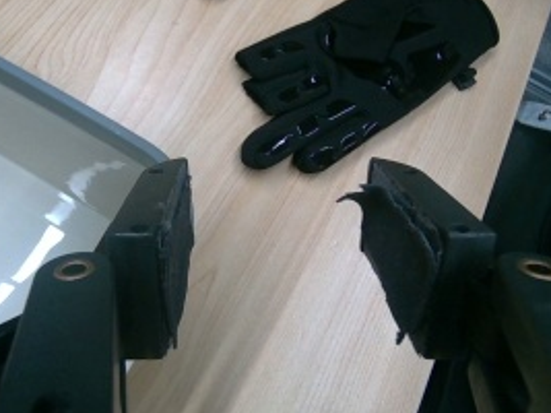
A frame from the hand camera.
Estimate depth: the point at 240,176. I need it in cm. 26.3 centimetres or so.
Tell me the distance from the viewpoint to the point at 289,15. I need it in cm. 32.0 centimetres or so.
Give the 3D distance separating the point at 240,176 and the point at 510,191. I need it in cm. About 18.3 centimetres apart.
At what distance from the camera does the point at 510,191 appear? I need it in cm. About 30.9 centimetres.
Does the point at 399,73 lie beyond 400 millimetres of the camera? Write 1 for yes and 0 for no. 0
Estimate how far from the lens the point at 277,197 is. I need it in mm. Close to 263 millimetres.
